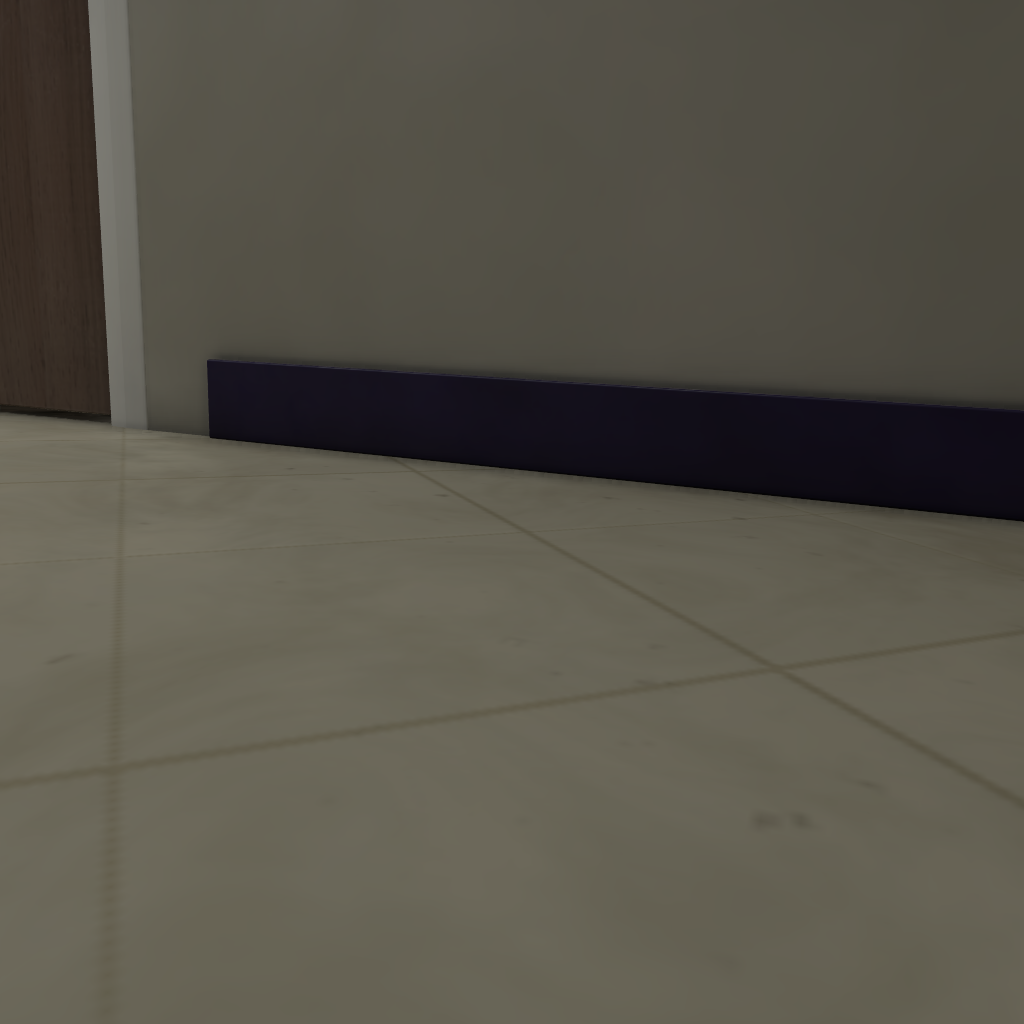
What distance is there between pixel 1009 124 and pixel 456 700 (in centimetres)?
50.8

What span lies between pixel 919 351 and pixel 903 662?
33.5 centimetres

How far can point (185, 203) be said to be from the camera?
2.459 ft

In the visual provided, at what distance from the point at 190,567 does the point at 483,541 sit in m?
0.14

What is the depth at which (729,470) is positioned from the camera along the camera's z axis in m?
0.61

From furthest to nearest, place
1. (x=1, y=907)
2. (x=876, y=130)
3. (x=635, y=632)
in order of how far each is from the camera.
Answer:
(x=876, y=130)
(x=635, y=632)
(x=1, y=907)

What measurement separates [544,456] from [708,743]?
1.442 feet

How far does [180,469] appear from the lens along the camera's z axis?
61.0 cm

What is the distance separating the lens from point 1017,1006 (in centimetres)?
14.3

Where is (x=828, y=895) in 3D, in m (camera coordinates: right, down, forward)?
(0.062, 0.076, 0.170)

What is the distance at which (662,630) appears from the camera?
318 mm

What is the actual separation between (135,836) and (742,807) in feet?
0.44

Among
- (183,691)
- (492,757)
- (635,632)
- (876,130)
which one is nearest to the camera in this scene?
(492,757)

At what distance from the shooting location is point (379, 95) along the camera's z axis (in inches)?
26.23

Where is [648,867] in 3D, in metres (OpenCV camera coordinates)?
(0.028, 0.073, 0.176)

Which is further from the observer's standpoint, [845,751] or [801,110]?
[801,110]

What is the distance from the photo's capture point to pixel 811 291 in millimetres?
579

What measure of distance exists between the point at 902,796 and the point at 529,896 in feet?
0.33

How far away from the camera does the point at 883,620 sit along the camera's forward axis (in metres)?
0.34

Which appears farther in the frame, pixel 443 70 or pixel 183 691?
pixel 443 70

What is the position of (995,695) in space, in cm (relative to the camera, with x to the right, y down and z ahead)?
(15.2, 5.8, 27.1)

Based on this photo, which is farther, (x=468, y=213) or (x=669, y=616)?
(x=468, y=213)

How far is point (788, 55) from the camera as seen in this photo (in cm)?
55.9
